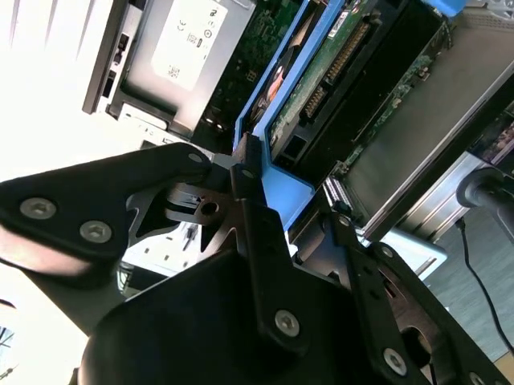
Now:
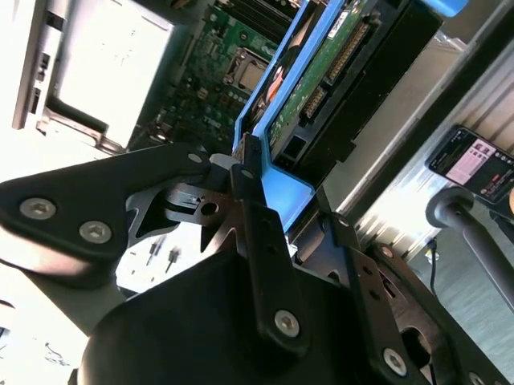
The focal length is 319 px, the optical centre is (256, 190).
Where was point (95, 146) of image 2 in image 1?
[166, 129]
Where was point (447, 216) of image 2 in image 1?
[479, 196]
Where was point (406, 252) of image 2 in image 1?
[434, 231]
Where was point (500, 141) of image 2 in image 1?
out of view
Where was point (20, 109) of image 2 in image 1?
[94, 92]
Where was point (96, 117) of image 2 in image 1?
[168, 100]
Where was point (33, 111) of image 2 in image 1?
[105, 95]
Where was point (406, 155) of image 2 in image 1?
[471, 135]
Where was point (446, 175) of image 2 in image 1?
[479, 155]
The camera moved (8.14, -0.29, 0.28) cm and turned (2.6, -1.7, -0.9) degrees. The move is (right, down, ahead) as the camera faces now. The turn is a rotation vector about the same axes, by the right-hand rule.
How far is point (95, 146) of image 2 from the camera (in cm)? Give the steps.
Match in image 1: (166, 129)
Lens distortion: small
With the camera's turn undone = (166, 129) rotated by (-2.6, 1.7, 0.9) degrees = (178, 143)
Shift in x = 178 - 95 = 83 px
Pixels from centre = 178 - 256 = -78 px
Depth = (focal length * move right - pixels from centre * move ahead) / shift = (319 * 8.14 - (-78) * 0.28) / 83 = (2596.66 - (-21.84)) / 83 = 2618.5 / 83 = 31.5 cm
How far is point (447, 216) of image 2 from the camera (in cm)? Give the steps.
Match in image 1: (479, 196)
Lens distortion: small
With the camera's turn undone = (479, 196) rotated by (-2.6, 1.7, 0.9) degrees = (494, 214)
Shift in x = 494 - 447 = 47 px
Pixels from centre = 494 - 256 = 238 px
Depth = (focal length * move right - pixels from centre * move ahead) / shift = (319 * 8.14 - 238 * 0.28) / 47 = (2596.66 - 66.64) / 47 = 2530.02 / 47 = 53.8 cm
